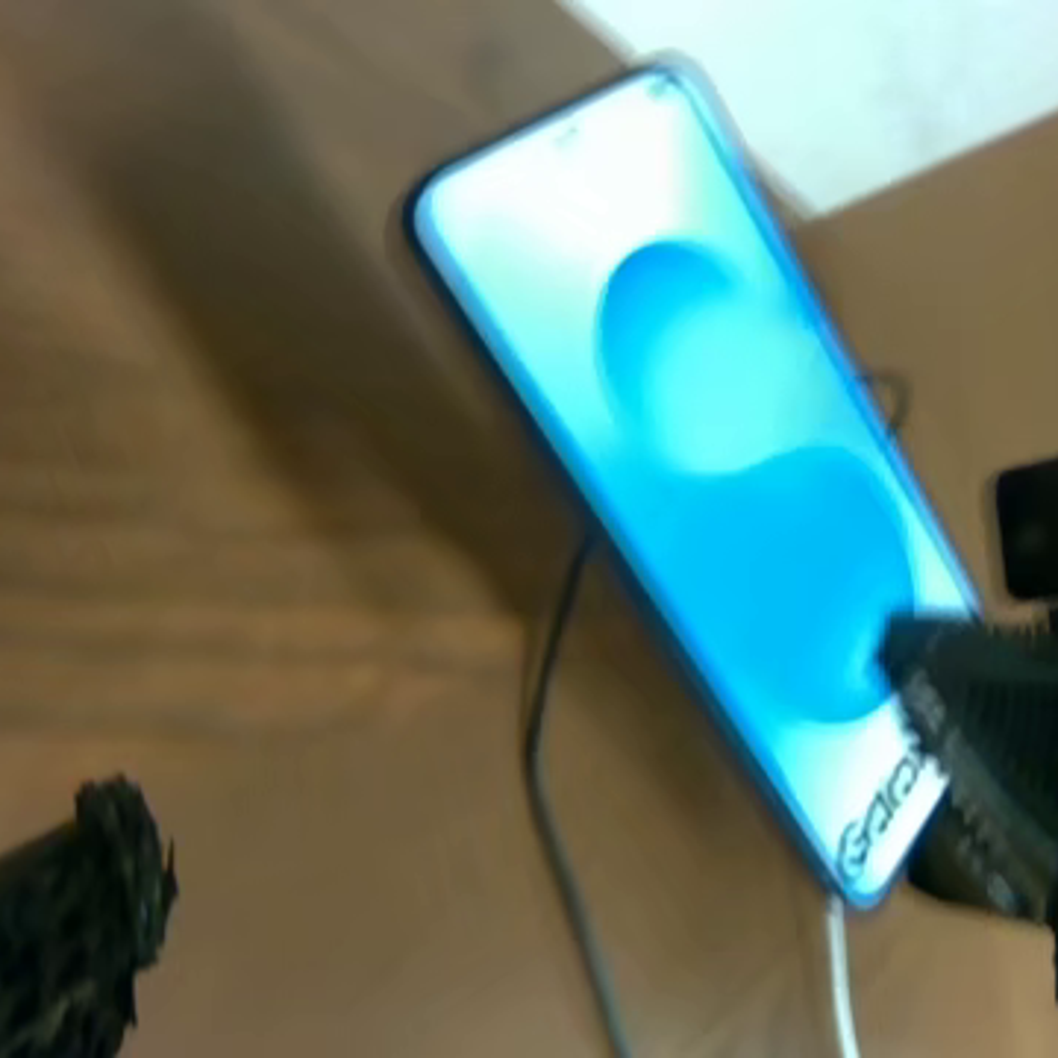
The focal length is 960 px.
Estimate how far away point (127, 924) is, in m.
0.094
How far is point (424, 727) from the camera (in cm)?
29.6
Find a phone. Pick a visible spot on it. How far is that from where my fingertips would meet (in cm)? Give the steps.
Where the fingertips would meet: pixel (606, 868), depth ~ 9.5 cm
Phone: pixel (598, 236), depth ~ 16.2 cm
Ahead = object depth - fingertip depth = 16.2 - 9.5 = 6.7 cm
Right of the fingertips ~ -0.2 cm
Down from the fingertips ~ -8.4 cm
Distance = sqrt(ahead**2 + right**2 + down**2) = sqrt(6.7**2 + (-0.2)**2 + (-8.4)**2) = 10.7 cm
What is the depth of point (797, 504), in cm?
18.4
